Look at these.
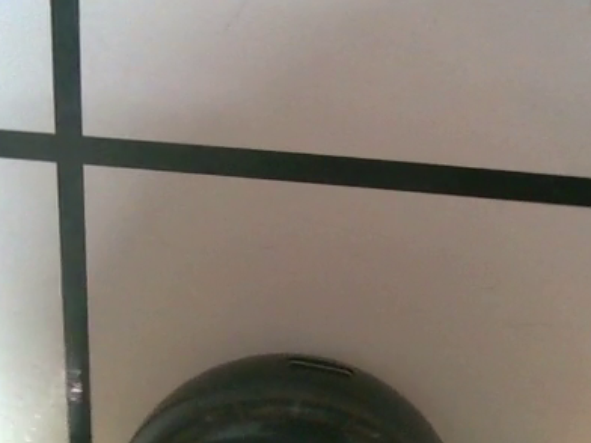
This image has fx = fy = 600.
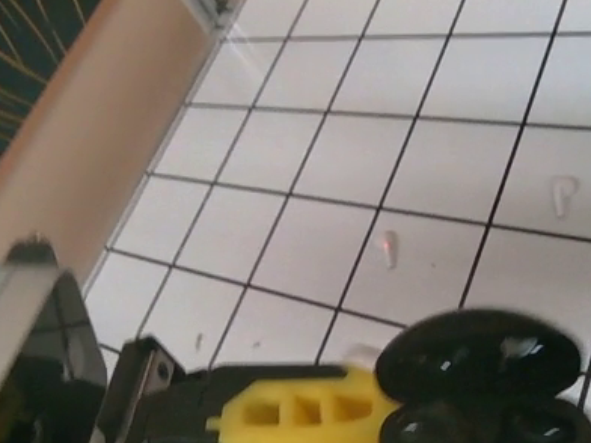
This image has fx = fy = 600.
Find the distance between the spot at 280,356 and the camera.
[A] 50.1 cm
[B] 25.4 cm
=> A
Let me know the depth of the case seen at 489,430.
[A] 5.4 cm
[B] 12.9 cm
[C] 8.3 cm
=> B
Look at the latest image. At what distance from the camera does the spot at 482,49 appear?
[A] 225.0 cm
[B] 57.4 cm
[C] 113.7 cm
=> B
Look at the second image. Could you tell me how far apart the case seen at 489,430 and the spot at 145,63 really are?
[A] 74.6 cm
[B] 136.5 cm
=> A
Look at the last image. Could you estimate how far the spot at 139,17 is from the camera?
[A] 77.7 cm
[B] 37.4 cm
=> A
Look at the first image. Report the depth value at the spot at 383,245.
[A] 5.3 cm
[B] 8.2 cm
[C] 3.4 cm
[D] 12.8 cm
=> B
